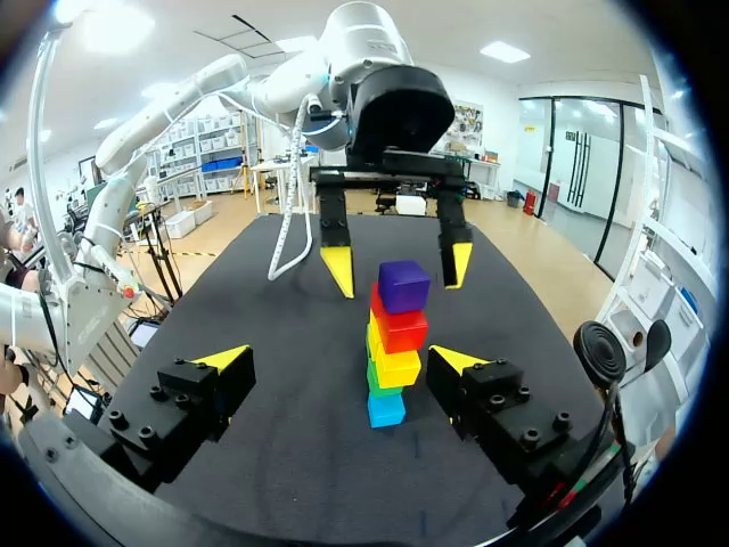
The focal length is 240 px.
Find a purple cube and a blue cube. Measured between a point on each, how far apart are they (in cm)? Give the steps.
Purple cube: pixel (403, 284), depth ≈ 16.4 cm
Blue cube: pixel (385, 409), depth ≈ 19.4 cm
Difference across the image ≈ 12.1 cm
Depth difference = 19.4 − 16.4 = 3.0 cm
Distance = √(difference across the image² + depth difference²) = √(12.1² + 3.0²) = 12.5 cm
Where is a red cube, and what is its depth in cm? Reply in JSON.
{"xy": [403, 331], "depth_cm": 17.0}
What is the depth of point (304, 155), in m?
2.548
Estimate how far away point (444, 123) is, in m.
0.142
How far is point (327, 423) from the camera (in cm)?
20.5
